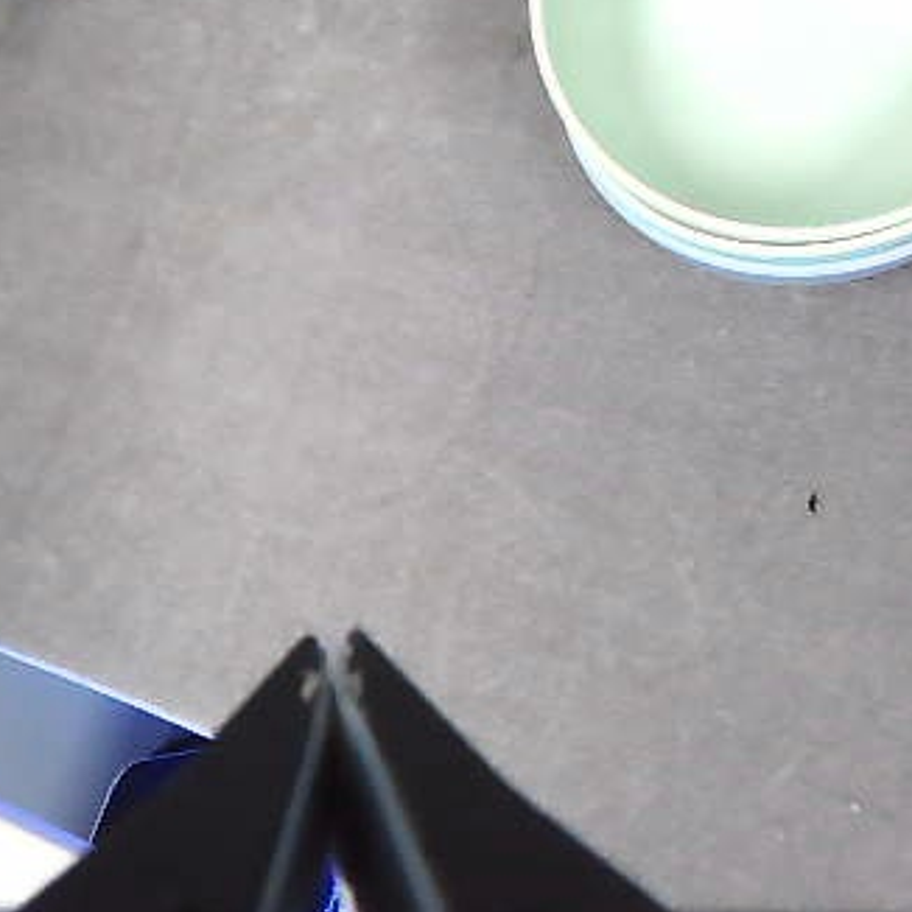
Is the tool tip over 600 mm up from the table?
no

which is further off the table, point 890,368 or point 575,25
point 575,25

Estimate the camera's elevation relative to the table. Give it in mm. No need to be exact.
394 mm

